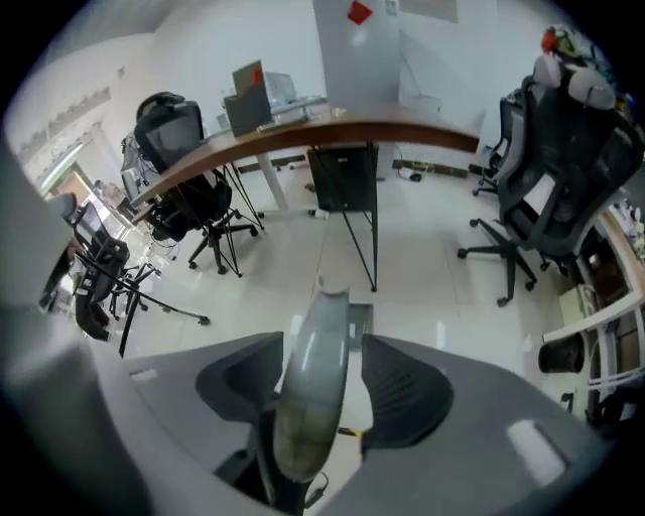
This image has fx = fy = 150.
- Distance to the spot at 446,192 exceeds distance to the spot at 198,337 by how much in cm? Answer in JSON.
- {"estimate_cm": 44.1}
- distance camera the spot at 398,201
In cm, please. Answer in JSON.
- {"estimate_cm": 117.3}
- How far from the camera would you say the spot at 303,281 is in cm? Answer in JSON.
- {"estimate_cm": 87.3}
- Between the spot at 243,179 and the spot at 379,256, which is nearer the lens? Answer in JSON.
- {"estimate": "spot at 379,256"}
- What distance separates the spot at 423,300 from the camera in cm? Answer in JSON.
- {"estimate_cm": 70.6}
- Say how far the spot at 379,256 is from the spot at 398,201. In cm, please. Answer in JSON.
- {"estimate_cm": 62.7}
